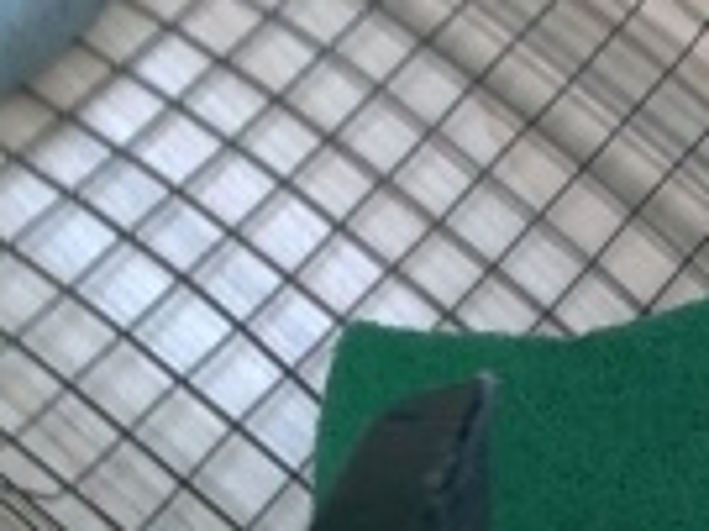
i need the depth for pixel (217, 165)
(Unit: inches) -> Estimated at 8.7 inches.
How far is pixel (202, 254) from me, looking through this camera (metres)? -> The depth is 0.216 metres.
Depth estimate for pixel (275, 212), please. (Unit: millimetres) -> It's about 218 millimetres away.
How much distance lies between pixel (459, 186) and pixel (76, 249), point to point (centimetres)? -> About 6.8 centimetres, straight-line.
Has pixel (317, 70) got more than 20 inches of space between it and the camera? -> no
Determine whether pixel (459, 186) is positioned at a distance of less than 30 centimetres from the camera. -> yes
